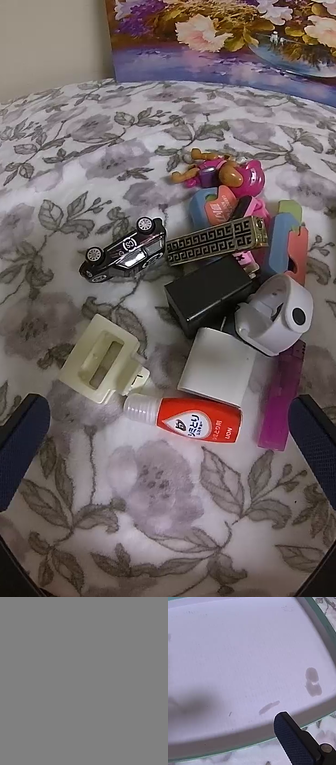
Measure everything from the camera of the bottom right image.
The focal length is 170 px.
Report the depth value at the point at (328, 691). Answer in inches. 9.3 in
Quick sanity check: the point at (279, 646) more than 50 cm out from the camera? no
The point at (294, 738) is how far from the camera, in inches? 3.5 in
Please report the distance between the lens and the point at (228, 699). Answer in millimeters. 199 mm
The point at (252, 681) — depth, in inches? 8.4 in
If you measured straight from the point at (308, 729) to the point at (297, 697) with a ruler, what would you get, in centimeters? 4.7 cm
